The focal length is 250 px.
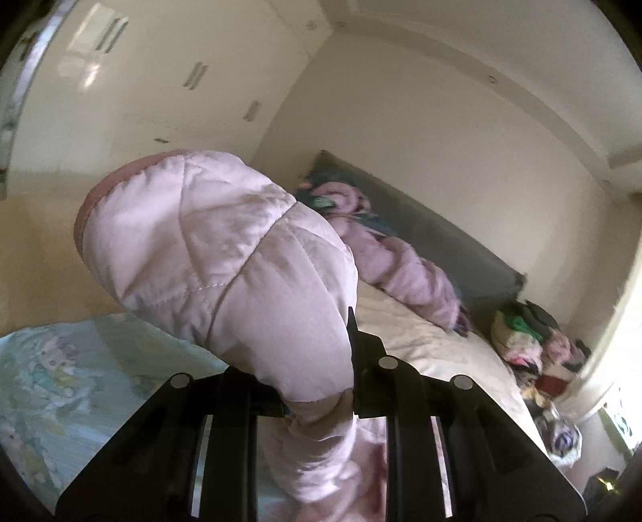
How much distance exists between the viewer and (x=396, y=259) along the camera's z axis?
1.285 meters

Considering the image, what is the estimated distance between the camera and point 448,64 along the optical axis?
1.699m

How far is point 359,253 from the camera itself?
132.5 cm

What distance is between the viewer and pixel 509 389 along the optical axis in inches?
33.83

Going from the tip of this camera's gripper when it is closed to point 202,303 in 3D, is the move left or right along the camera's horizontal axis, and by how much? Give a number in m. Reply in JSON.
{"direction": "left", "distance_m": 0.037}

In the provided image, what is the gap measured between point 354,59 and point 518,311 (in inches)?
111.63

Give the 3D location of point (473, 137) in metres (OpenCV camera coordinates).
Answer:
(1.428, -1.108, 1.789)

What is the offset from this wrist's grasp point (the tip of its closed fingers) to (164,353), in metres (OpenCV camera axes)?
(-0.256, 0.125, 0.193)

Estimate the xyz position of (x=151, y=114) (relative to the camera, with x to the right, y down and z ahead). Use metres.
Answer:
(-1.155, -0.963, 1.184)

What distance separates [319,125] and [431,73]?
132.9cm

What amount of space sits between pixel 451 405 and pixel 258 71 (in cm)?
246.1

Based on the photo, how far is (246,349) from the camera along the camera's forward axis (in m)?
0.070

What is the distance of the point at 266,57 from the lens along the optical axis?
1.667 m

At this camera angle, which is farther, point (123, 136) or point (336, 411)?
point (123, 136)

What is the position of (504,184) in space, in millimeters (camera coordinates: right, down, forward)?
(1687, -657, 1744)

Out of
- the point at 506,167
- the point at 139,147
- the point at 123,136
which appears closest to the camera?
the point at 123,136

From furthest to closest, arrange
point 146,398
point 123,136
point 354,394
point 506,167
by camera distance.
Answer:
1. point 506,167
2. point 123,136
3. point 146,398
4. point 354,394

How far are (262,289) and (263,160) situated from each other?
264.0 centimetres

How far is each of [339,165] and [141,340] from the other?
6.631ft

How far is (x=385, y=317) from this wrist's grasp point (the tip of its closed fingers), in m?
0.919

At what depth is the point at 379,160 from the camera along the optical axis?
206.7cm

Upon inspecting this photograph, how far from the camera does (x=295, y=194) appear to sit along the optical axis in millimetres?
1515

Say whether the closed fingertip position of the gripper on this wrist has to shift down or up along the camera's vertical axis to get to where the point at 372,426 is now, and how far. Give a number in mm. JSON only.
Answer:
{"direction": "down", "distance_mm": 266}

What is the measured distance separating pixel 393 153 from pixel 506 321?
67.52 inches

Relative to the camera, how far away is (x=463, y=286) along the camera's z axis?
1712 millimetres

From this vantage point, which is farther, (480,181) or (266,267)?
(480,181)

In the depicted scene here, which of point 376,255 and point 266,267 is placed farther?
point 376,255
